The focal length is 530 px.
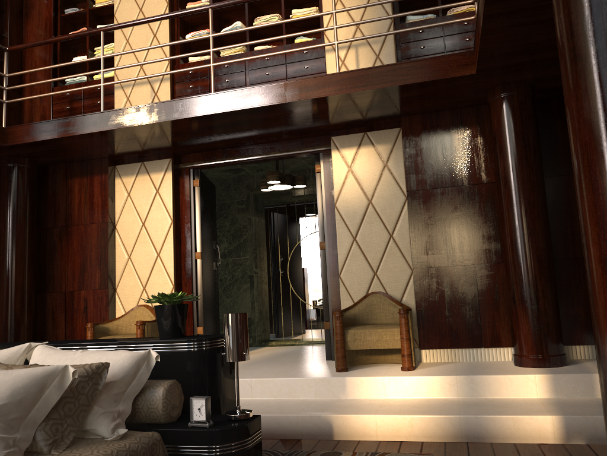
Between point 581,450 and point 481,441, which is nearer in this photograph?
point 581,450

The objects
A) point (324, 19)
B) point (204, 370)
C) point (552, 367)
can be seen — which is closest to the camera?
point (204, 370)

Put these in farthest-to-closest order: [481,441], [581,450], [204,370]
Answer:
[481,441] > [581,450] > [204,370]

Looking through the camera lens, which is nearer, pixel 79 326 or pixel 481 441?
pixel 481 441

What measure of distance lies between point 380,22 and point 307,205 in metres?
2.54

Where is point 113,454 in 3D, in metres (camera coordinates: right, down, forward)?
(-0.57, 0.68, 1.59)

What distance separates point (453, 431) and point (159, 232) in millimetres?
3066

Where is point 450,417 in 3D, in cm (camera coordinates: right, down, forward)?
(79, 102, 283)

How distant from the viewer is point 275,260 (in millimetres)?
6470

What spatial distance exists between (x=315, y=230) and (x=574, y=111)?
16.0ft

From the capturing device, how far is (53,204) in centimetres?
500

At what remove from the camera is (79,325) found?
4.78 metres

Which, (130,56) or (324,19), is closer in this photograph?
(324,19)

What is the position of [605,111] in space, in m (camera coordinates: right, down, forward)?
(0.84, -0.33, 1.47)

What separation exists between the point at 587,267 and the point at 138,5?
491cm

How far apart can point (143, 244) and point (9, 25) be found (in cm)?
275

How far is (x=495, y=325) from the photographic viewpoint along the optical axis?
3846 mm

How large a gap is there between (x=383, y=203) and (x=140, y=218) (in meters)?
2.24

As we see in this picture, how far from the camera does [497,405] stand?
300 centimetres

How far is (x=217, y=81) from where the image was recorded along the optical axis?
16.0ft

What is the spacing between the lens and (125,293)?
480cm

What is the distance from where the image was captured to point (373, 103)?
3898mm

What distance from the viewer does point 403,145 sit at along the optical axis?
418 cm
